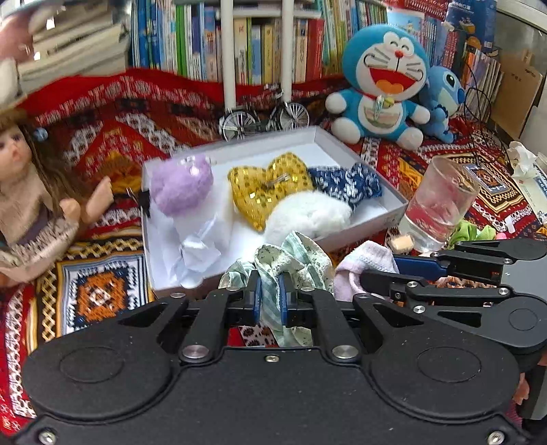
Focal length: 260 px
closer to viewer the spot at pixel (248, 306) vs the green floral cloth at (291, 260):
spot at pixel (248, 306)
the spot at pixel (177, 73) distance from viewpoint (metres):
0.363
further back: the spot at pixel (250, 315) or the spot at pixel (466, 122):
spot at pixel (466, 122)
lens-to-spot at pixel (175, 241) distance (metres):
0.266
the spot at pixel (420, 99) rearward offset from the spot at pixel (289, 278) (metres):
0.388
